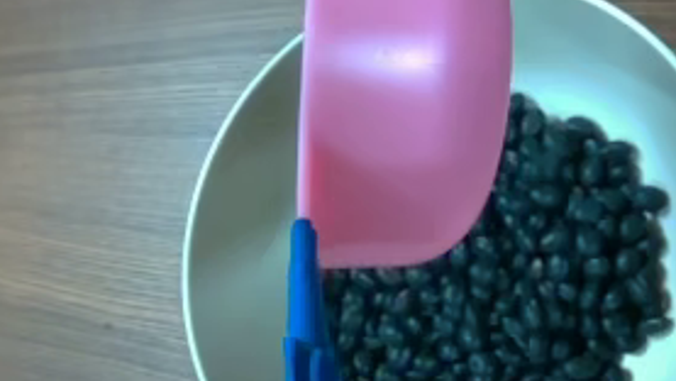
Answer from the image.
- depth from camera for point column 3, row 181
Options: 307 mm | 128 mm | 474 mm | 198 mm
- 474 mm
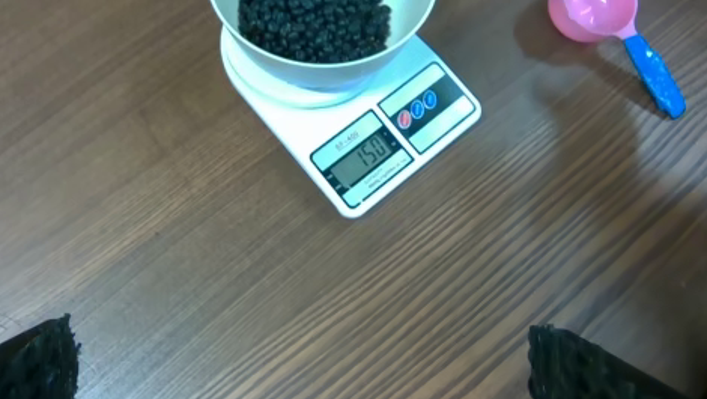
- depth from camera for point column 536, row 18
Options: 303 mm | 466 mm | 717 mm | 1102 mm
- 466 mm
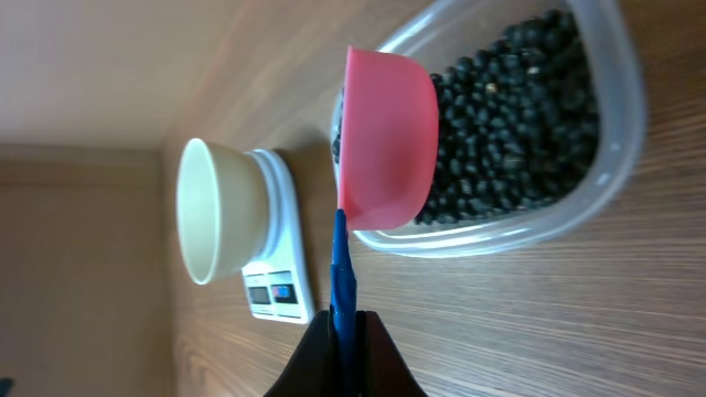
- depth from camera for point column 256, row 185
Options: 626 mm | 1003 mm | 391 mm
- 391 mm
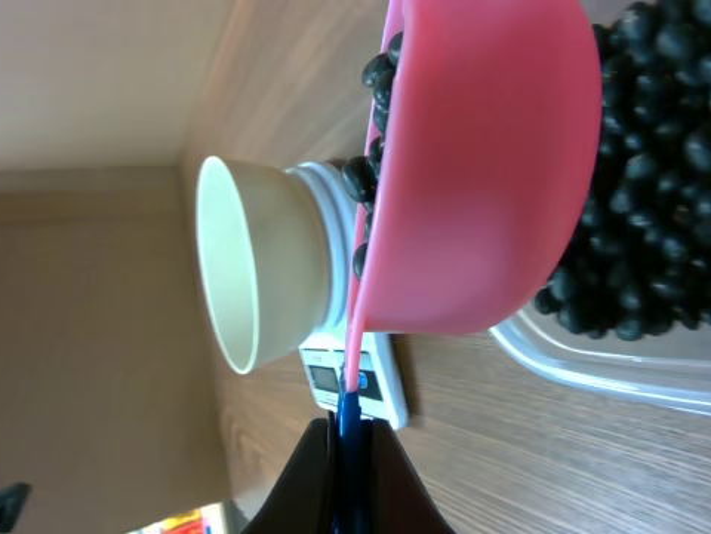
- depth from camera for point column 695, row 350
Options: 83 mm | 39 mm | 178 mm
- 178 mm
